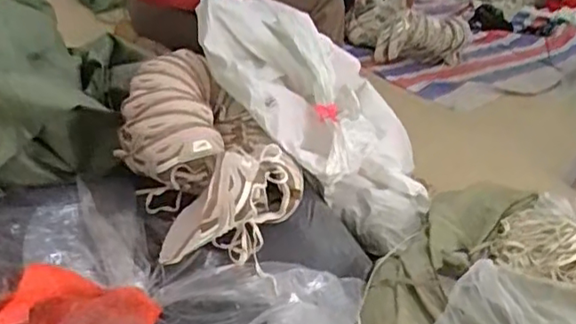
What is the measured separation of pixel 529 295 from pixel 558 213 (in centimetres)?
34.6

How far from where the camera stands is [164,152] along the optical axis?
3.365 ft

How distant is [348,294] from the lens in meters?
1.089

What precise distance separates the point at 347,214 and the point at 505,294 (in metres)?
0.437

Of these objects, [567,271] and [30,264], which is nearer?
[30,264]

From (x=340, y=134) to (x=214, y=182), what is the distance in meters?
0.287

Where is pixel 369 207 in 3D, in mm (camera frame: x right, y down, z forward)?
(179, 101, 1328)

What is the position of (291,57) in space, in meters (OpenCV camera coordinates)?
(0.007, -0.235, 1.357)

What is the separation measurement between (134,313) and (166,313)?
3.30 inches

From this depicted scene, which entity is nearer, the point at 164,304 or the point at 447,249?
the point at 164,304

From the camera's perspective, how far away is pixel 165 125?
1.050 metres

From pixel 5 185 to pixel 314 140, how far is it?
1.978ft

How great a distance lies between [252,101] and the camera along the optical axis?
113.9 cm

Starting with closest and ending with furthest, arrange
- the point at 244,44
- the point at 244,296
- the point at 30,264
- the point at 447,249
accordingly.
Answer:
the point at 30,264 < the point at 244,296 < the point at 447,249 < the point at 244,44

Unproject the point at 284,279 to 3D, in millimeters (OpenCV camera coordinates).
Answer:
(-5, 206, 1062)

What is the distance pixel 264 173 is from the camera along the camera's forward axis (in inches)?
40.13

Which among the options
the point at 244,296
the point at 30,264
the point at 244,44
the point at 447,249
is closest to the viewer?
the point at 30,264

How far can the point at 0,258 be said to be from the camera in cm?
93.4

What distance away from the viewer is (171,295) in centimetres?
101.3

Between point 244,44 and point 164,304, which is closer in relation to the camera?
point 164,304

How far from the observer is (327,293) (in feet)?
3.555

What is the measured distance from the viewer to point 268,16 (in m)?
1.335

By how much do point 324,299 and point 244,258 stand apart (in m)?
0.165
